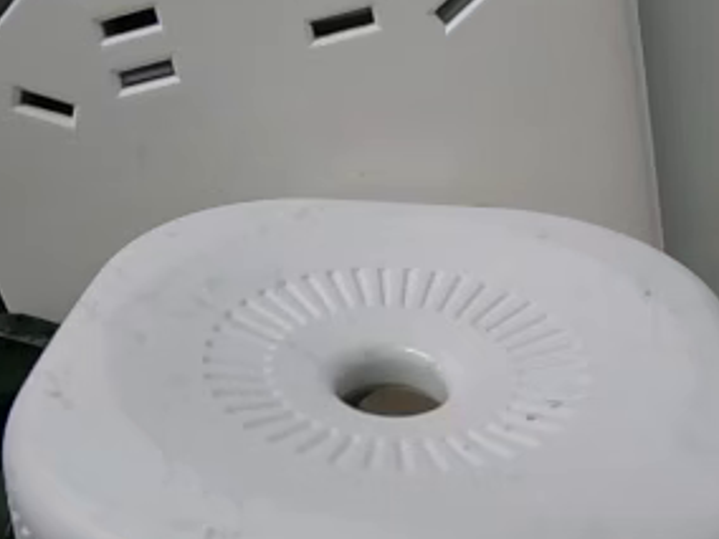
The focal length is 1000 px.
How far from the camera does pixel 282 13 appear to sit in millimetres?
113

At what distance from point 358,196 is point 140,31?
0.032 m

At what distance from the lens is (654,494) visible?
0.211 ft

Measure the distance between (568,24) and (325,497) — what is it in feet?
0.226

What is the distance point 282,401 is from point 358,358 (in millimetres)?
10

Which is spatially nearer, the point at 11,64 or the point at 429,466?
the point at 429,466

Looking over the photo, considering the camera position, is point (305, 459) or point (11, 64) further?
point (11, 64)

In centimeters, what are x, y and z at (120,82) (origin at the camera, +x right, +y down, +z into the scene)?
(-2.9, -2.2, 11.9)

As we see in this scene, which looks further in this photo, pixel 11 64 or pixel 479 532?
pixel 11 64

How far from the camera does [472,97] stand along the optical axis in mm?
114

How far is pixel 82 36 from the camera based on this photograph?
11.8 centimetres

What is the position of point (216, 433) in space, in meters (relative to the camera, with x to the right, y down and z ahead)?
(-0.010, 0.012, 0.068)

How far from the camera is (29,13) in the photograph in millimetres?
119

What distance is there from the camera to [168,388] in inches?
2.87

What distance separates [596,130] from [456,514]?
66mm

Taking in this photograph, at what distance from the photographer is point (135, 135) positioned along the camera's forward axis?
12.2 cm

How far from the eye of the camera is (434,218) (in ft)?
0.324

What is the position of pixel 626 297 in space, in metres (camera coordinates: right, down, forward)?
(0.023, 0.003, 0.086)

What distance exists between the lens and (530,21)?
112mm
